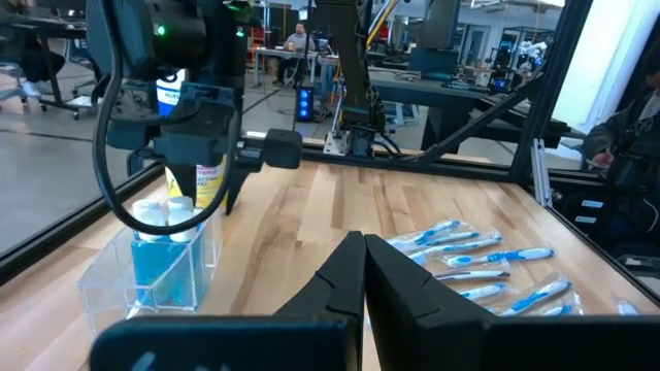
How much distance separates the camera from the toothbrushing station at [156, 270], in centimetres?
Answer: Roughly 30.9 centimetres.
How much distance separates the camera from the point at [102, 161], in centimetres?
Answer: Roughly 23.1 centimetres.
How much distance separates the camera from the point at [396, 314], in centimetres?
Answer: Roughly 6.8 centimetres.
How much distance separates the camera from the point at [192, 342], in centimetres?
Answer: Roughly 3.5 centimetres.
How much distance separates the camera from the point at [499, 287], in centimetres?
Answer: Roughly 41.1 centimetres.
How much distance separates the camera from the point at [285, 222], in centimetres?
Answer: Roughly 49.9 centimetres.
